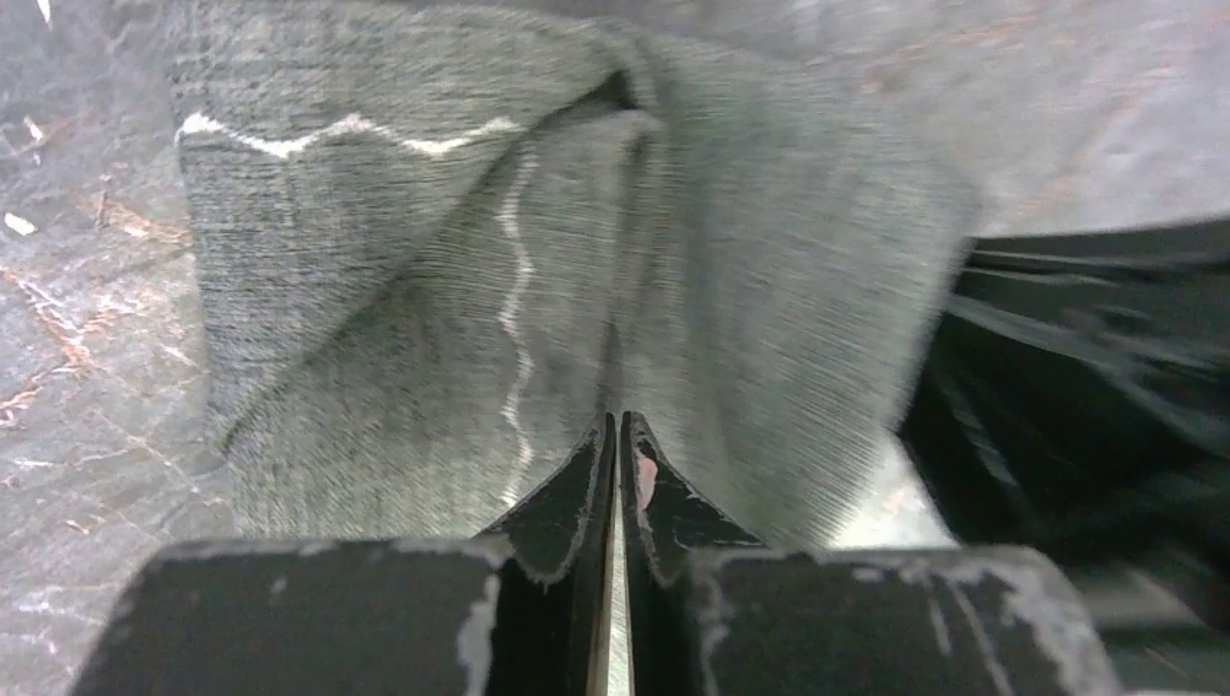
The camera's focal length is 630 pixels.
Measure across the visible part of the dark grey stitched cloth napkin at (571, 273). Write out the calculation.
True size ≈ 13.9 cm
Opposite edges: (199, 266), (949, 281)
Size in the image = √((949 − 199)² + (281 − 266)²) = 750 px
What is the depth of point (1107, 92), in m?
0.209
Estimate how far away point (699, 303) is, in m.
0.144
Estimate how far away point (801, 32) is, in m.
0.154
